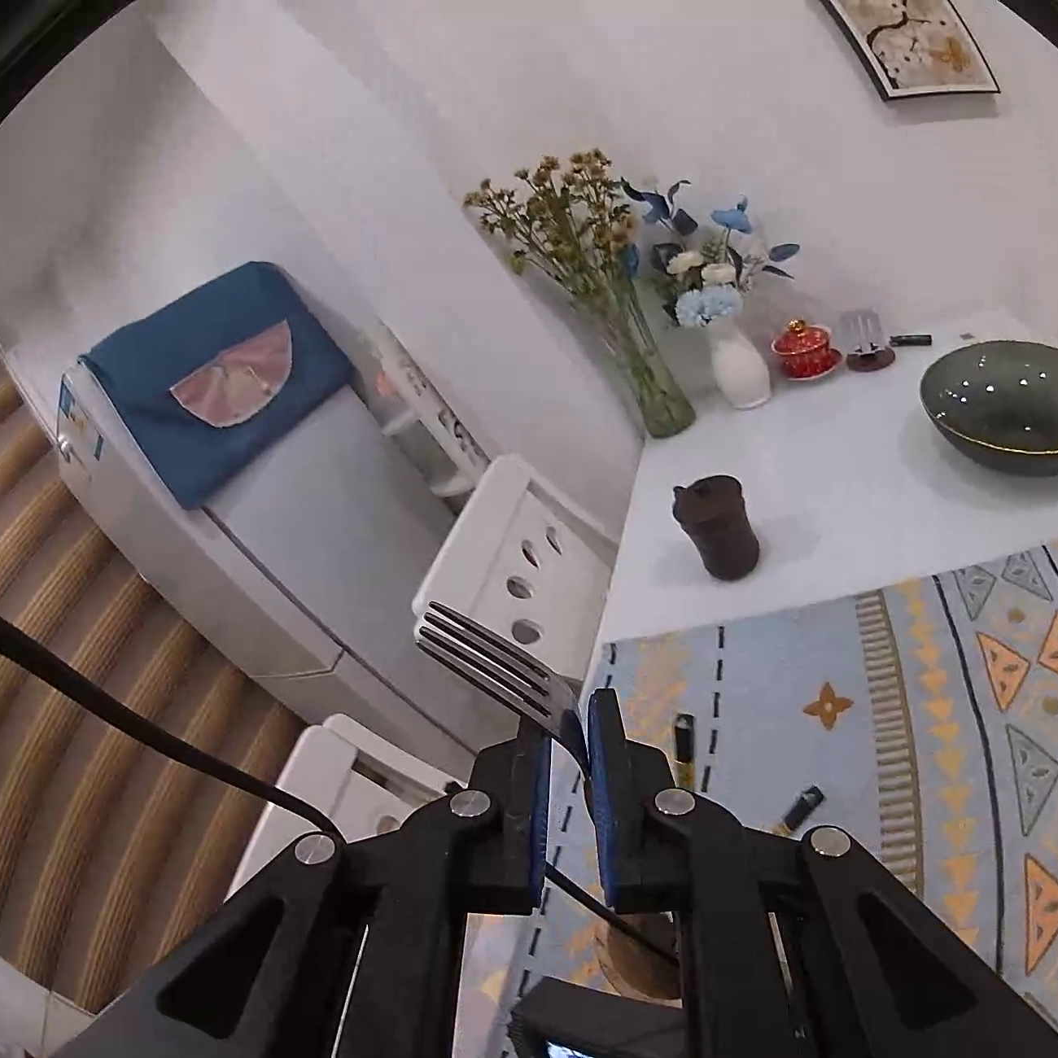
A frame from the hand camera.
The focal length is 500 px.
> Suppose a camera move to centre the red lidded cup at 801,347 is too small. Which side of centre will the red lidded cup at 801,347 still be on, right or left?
Right
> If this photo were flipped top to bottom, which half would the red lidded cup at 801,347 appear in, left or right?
Right
